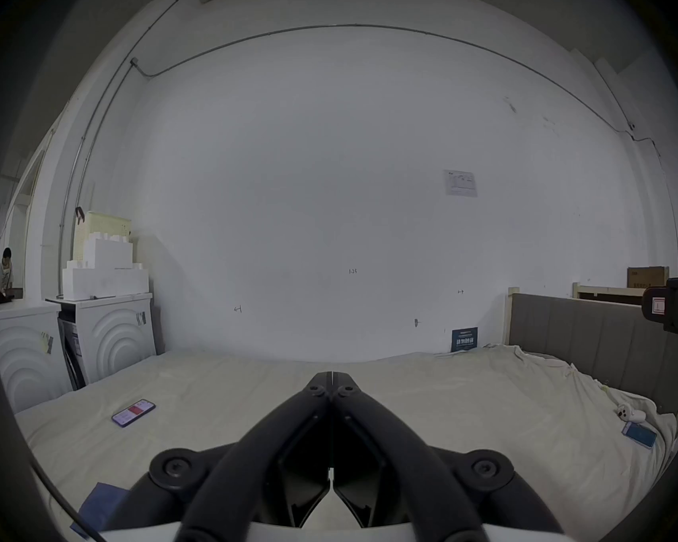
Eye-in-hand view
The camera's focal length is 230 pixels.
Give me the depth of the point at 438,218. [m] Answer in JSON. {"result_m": 1.17}
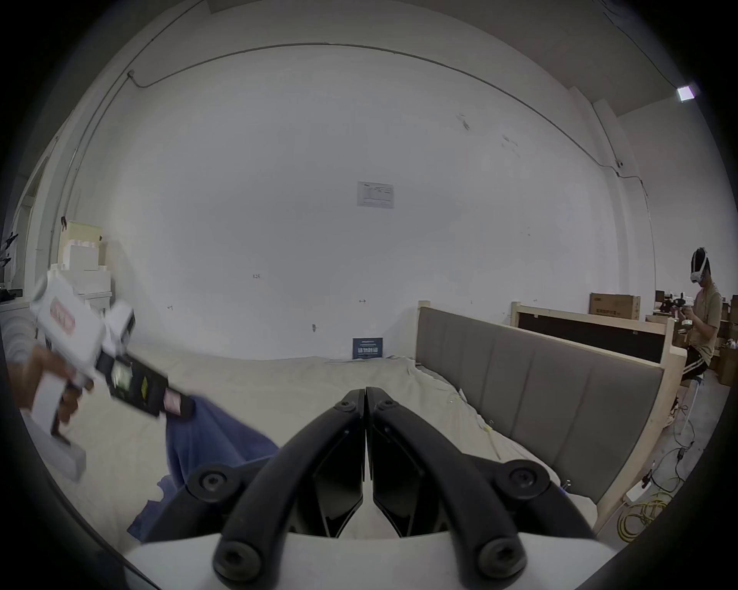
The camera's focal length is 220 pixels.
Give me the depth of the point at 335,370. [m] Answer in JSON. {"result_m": 1.01}
